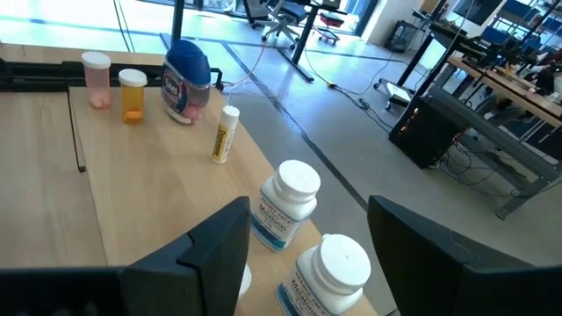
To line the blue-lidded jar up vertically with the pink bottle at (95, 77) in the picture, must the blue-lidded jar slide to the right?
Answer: no
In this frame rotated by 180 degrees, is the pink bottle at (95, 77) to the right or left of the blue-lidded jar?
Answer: right
